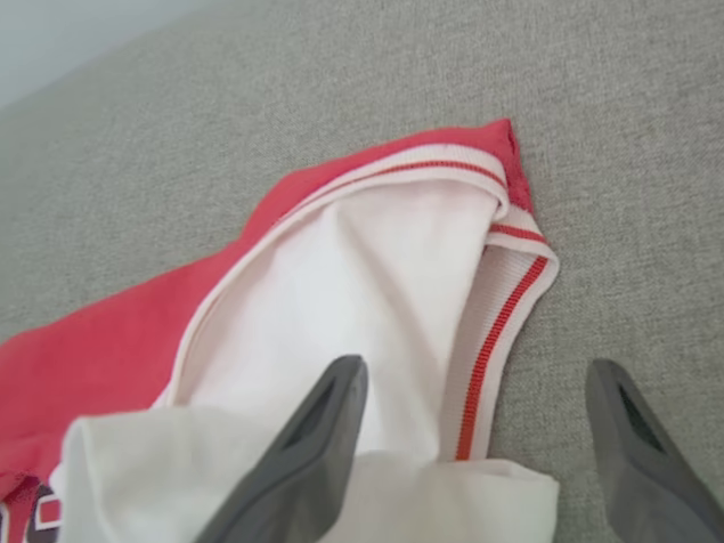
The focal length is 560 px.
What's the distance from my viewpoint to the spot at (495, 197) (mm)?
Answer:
It's about 137 millimeters away.
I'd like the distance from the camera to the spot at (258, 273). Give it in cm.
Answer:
About 15.7 centimeters.
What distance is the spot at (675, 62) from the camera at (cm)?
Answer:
15.0 centimeters.
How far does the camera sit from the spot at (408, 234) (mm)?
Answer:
The camera is 140 millimeters from the spot at (408, 234).
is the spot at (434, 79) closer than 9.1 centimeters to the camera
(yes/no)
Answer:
No
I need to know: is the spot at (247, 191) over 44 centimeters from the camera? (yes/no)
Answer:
No
